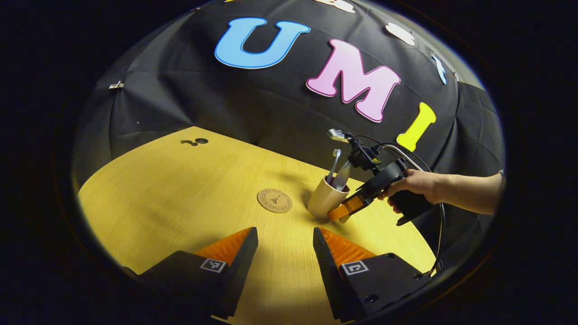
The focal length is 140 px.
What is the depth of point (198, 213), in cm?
20.0
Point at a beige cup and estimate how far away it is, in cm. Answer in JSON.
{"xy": [326, 199], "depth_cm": 30.3}
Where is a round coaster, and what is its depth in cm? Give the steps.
Pixel: (273, 199)
Opposite edges: (257, 194), (292, 206)
Apparent size = sqrt((292 - 257)^2 + (206 - 194)^2) = 37 px
Physical size: about 8.6 cm
Depth = focal length * physical size / apparent size = 140 * 8.6 / 37 = 32.5 cm
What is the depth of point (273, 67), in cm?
38.5
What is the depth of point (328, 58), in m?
0.362
